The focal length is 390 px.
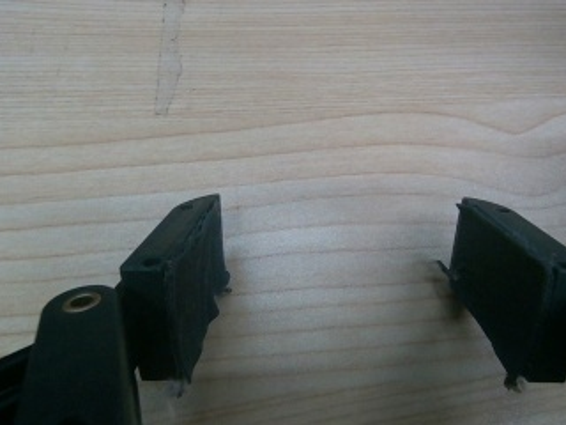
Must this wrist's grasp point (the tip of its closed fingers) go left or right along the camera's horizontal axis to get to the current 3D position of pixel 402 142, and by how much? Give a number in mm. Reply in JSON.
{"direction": "right", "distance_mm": 24}

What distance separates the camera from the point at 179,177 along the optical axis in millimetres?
125

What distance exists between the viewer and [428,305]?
4.00 inches

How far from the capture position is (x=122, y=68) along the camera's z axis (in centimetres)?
15.0

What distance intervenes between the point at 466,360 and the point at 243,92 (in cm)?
11.2

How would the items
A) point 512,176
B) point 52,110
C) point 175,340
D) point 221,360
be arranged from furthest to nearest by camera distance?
point 52,110 → point 512,176 → point 221,360 → point 175,340

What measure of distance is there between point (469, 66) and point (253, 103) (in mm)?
84

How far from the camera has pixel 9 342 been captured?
10.3 cm

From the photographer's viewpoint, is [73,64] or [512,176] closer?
[512,176]

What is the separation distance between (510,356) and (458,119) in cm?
8.6

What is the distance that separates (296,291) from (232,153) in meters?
0.051

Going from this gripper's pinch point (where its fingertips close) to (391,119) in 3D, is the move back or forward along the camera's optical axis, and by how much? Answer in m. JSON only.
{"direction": "forward", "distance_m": 0.019}

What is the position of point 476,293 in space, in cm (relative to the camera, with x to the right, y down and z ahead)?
(4.3, 1.8, 8.3)

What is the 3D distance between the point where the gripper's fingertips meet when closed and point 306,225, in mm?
10

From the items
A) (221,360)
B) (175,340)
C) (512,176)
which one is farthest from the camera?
(512,176)

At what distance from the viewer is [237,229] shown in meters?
0.115

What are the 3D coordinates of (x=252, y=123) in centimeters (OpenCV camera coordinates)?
(-1.1, -3.1, 13.4)

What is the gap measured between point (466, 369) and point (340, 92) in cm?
9.8

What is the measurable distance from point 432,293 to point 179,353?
6.8 centimetres

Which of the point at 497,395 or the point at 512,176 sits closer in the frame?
the point at 497,395

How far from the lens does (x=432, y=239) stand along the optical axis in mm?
110

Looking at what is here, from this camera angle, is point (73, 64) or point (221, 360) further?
point (73, 64)

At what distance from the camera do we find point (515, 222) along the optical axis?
79mm

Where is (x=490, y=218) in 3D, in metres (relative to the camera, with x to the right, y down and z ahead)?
(0.045, 0.001, 0.080)

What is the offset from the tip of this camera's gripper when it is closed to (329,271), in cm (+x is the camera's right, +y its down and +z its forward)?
(-0.3, 0.9, -0.5)

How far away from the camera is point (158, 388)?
82 mm

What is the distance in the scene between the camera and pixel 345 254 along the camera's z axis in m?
0.110
